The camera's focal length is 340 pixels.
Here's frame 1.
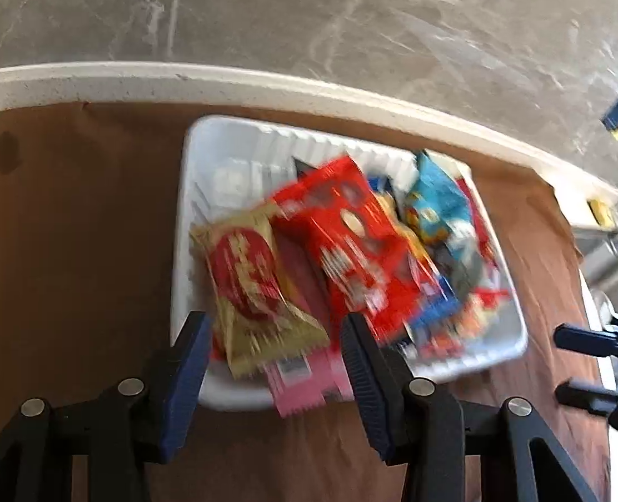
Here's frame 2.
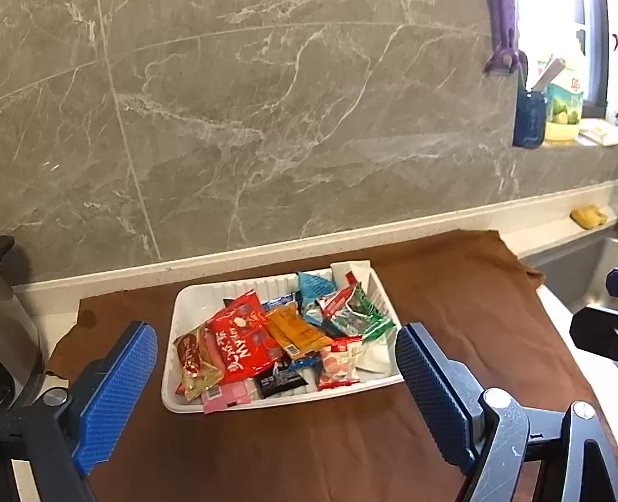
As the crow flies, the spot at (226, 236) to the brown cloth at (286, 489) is 34.2cm.
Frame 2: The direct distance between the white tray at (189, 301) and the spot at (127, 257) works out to 11.7cm.
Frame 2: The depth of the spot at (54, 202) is 38.6cm.
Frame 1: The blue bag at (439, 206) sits 24.9cm from the camera.
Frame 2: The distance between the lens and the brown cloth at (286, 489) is 26.9cm.
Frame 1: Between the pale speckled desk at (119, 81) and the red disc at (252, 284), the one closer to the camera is the red disc.
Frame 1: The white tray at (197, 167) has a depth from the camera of 22.0cm.
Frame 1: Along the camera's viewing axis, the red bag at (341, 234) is 17.8cm out.
